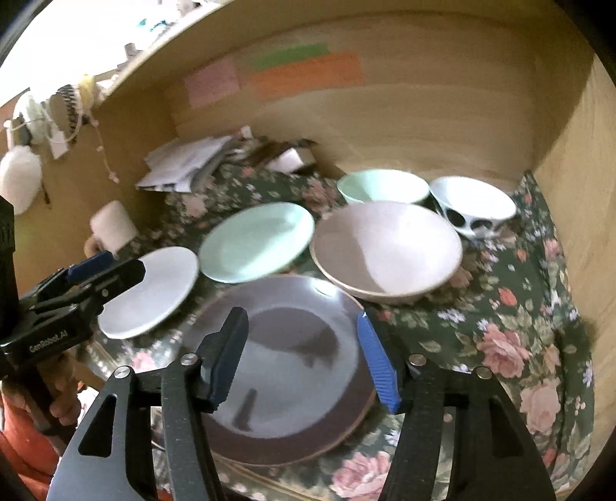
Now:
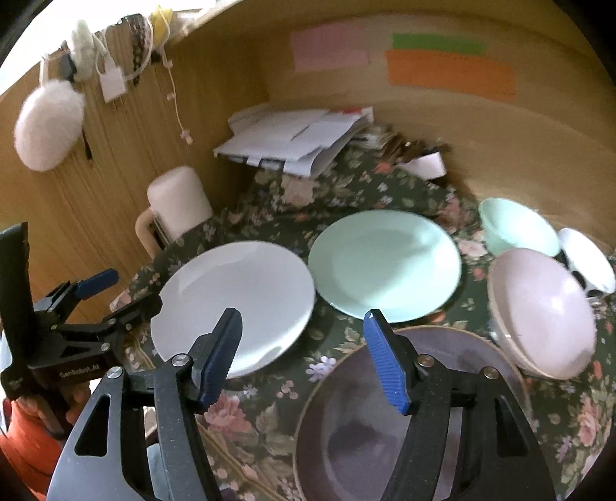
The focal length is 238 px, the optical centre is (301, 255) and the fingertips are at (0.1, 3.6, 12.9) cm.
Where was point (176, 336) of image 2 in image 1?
[116, 320]
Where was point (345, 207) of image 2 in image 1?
[231, 210]
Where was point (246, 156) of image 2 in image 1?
[153, 185]
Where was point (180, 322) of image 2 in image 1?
[117, 310]
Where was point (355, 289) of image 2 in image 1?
[233, 265]
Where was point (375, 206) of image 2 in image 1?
[252, 203]
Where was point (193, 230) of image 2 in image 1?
[124, 247]
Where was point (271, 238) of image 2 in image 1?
[180, 244]
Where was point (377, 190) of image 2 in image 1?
[247, 190]
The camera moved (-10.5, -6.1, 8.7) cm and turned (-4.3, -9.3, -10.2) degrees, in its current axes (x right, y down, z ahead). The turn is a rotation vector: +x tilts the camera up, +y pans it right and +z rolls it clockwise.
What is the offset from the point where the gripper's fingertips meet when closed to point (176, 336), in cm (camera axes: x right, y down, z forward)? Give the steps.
Match in image 1: (116, 320)
Lens distortion: large, but it has little effect on this depth
With the camera's turn undone = (116, 320) rotated by (4.3, 9.3, 10.2) degrees = (167, 269)
Disparity in y = 269 - 336 = -67 px
Pixels from centre = 269 - 255 = 14 px
Depth = (focal length × move down - pixels from centre × move ahead) / disparity = (238 × (-6.1) - 14 × 8.7) / (-67) = (-1451.8 - 121.8) / (-67) = -1573.6 / (-67) = 23.5 cm
Right of the camera ≈ -14.4 cm
Down from the camera ≈ 9.2 cm
Offset = (right, down, depth) - fingertips = (-14.4, 9.2, 23.5) - (0.1, 3.6, 12.9) = (-14.5, 5.6, 10.6) cm
Between the fingers? no
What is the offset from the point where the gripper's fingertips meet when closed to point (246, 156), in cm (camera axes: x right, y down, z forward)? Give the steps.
Match in image 1: (153, 185)
Lens distortion: too large to triangulate
Depth by eye ≈ 31.1 cm
Right of the camera ≈ -7.9 cm
Down from the camera ≈ -14.0 cm
Offset = (right, down, depth) - fingertips = (-7.9, -14.0, 31.1) - (0.1, 3.6, 12.9) = (-8.0, -17.6, 18.2) cm
Between the fingers? no
